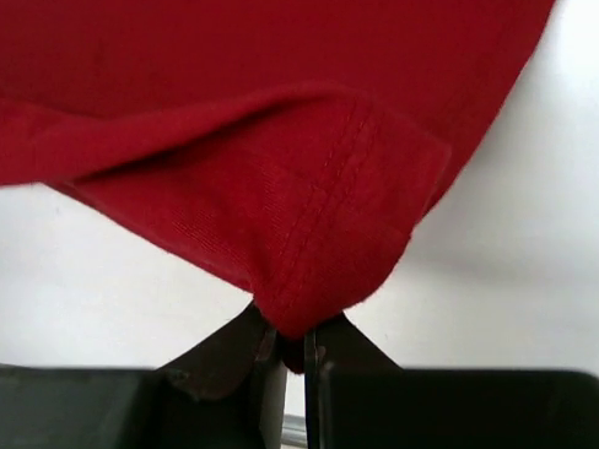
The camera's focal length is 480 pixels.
Looking at this photo, would you say the spot at pixel (489, 161) is nearer to the camera than the spot at pixel (102, 309)? (yes/no)
Yes
How far off is the spot at pixel (494, 245) from whoever took this picture? In inches, please.
15.3
If I'm looking through this camera, how far away is the spot at pixel (505, 350)? In inches, please.
15.7
